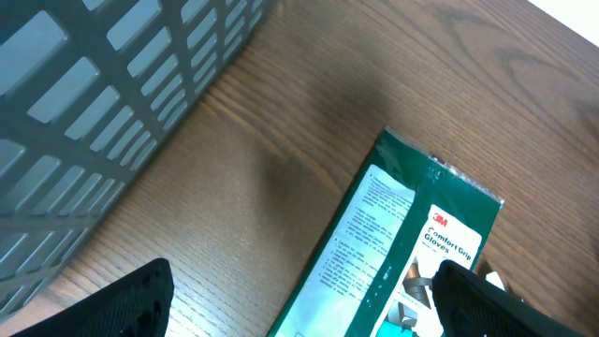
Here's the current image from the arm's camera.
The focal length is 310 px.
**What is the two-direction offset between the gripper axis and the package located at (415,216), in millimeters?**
right 106 mm / down 91 mm

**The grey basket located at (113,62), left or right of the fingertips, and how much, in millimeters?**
left 73 mm

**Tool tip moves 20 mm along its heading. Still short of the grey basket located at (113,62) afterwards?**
yes

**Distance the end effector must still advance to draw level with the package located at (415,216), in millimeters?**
162 mm

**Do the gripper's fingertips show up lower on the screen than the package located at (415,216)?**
yes

